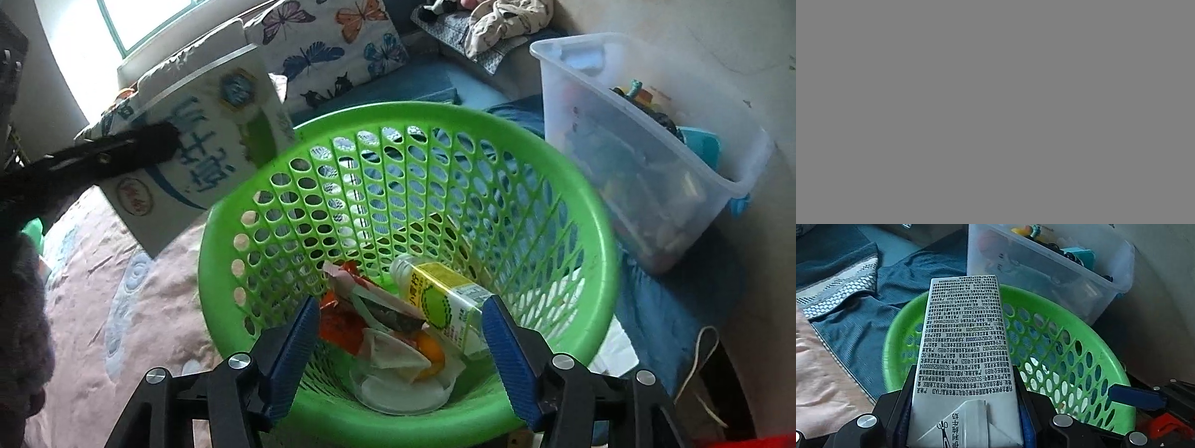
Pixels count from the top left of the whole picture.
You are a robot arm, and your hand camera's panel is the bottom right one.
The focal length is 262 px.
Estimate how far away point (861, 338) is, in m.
0.617
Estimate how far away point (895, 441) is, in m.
0.072
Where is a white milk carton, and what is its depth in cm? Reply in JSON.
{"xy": [963, 357], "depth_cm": 10.9}
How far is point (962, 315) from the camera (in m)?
0.130
